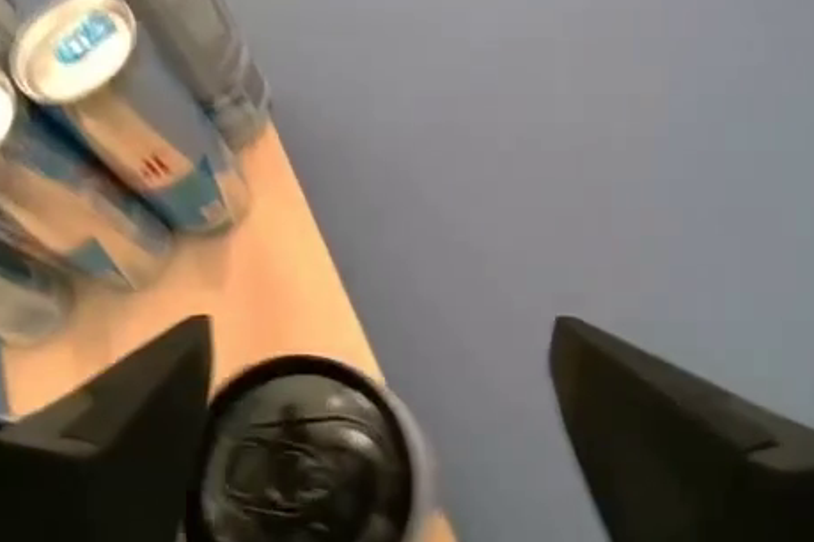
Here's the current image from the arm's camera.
Q: Does aligning the hand with the can located at x=82, y=66 involve moving right?
A: no
Q: How far forward until the jaws are level with the can located at x=82, y=66?
A: 12.7 centimeters
Q: As the gripper's camera sees it, which way, up or down, to aim at the can located at x=82, y=66?
A: up
